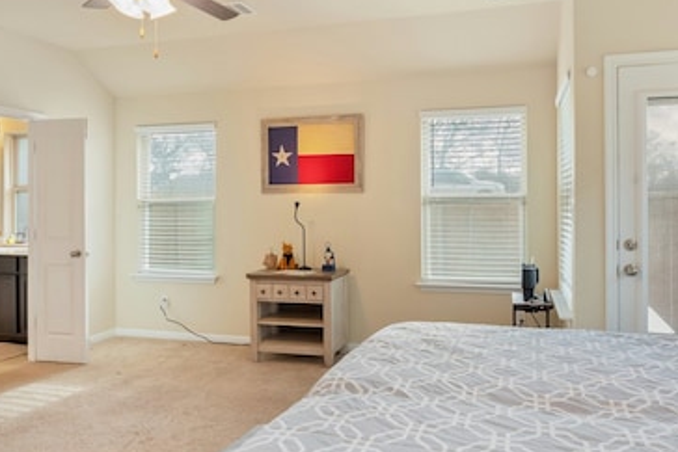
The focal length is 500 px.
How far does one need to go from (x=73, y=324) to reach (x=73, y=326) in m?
0.02

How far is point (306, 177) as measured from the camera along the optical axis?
4.72 metres

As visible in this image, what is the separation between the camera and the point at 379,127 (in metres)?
4.48

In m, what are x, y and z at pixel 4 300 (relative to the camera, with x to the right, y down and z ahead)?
(-3.19, 0.71, 5.21)

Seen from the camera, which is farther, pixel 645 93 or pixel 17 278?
pixel 17 278

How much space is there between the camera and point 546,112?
4027mm

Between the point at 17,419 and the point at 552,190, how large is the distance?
4.15 meters

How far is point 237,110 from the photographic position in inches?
194

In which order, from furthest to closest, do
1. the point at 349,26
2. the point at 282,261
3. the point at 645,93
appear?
the point at 282,261, the point at 349,26, the point at 645,93

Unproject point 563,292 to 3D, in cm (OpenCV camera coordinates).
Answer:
(170, 50, 360)

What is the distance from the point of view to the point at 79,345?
4590mm

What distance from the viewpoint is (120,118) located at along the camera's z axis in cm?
537

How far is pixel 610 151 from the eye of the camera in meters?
2.65

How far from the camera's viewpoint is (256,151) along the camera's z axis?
4905 mm

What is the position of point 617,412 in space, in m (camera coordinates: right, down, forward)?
(0.81, 0.54, 1.38)

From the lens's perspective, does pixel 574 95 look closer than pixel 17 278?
Yes

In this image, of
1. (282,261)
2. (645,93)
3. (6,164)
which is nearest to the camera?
(645,93)

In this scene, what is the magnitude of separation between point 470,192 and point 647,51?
6.37 feet

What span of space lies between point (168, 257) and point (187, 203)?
595mm

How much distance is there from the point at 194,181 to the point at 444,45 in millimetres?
2812

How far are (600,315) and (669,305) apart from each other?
372 millimetres

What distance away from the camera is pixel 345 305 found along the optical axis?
4.59 m

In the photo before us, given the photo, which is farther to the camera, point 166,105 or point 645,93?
point 166,105
